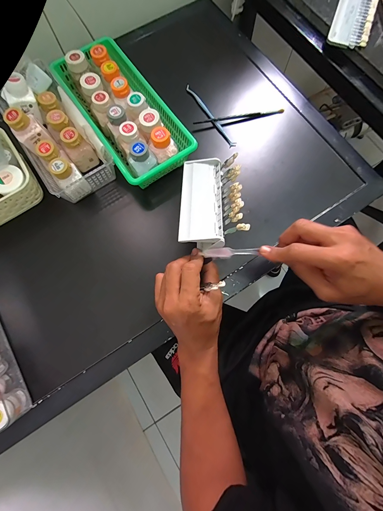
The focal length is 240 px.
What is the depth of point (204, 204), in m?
0.354
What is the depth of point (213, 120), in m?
0.474
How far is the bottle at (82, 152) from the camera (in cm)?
41.7
